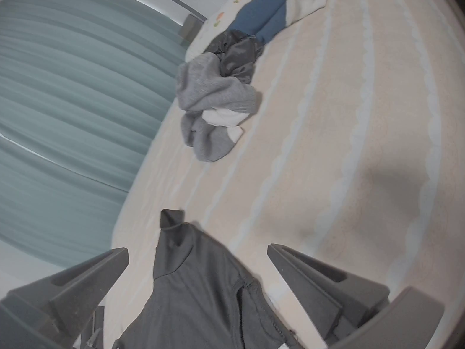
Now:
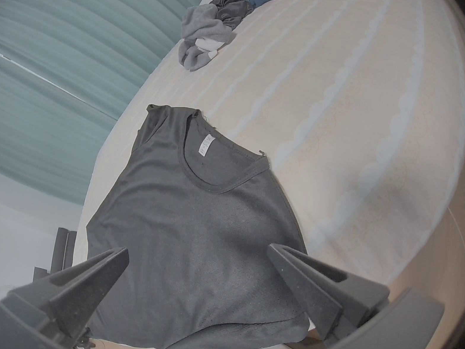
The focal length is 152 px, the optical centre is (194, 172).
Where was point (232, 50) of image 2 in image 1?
[272, 128]
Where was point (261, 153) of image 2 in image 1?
out of view
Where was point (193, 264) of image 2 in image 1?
out of view
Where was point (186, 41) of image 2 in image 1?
[189, 113]
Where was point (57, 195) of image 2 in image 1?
hidden
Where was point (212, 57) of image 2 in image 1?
[236, 139]
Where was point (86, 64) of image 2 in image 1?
[84, 138]
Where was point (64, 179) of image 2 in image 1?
[80, 253]
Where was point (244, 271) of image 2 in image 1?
out of view
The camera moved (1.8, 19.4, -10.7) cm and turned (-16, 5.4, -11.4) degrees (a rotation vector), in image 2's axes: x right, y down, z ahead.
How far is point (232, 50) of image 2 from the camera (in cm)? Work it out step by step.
Match in image 1: (272, 128)
Lens distortion: too large to triangulate
Depth ~ 29.5 cm
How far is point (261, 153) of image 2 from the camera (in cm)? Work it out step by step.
Match in image 1: out of view, so can't triangulate
Depth ~ 15.9 cm
